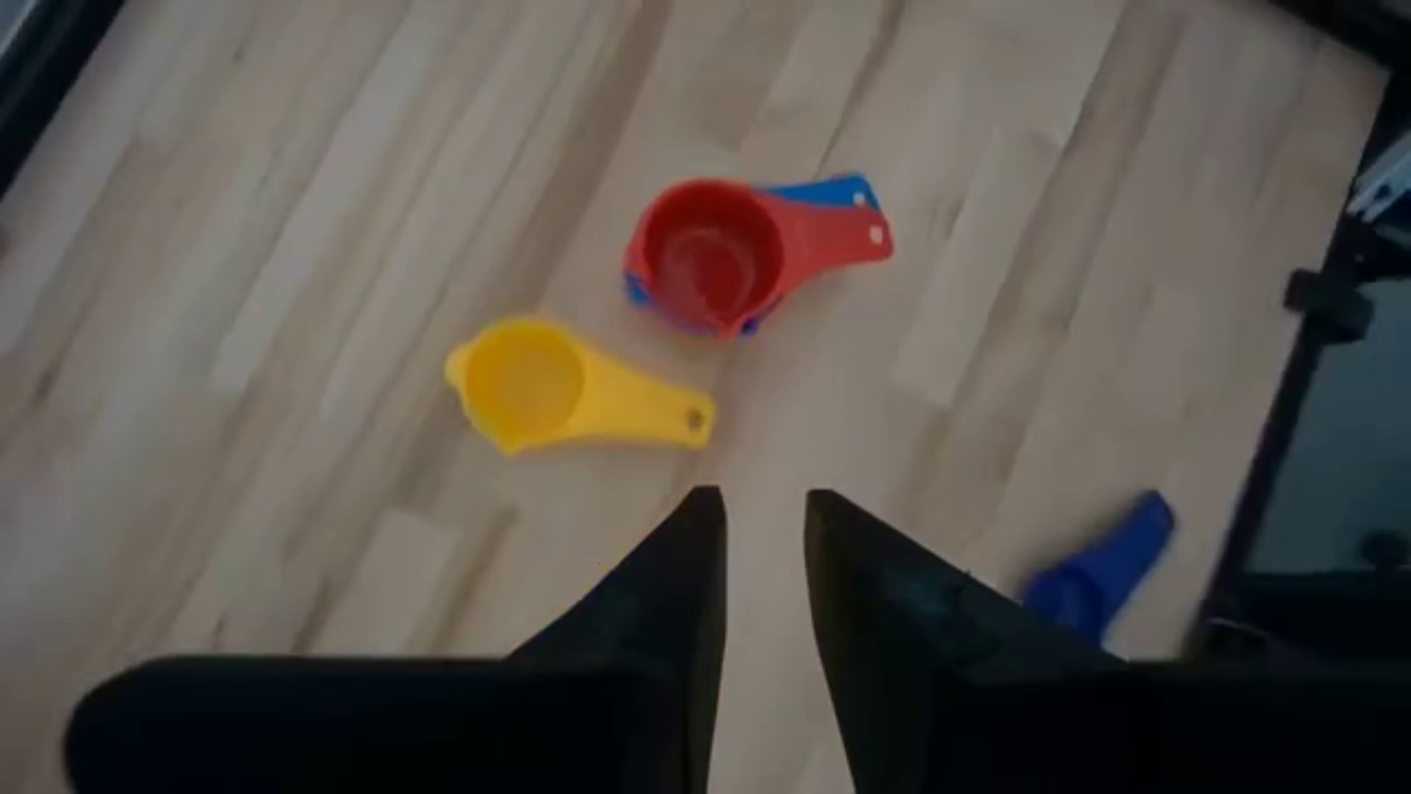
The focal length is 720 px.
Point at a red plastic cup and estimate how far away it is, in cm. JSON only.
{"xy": [737, 241], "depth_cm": 38.1}
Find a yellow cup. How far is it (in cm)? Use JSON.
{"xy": [545, 389], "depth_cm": 38.2}
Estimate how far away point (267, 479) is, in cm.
38.1
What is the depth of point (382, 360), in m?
0.392
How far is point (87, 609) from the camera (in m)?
0.366
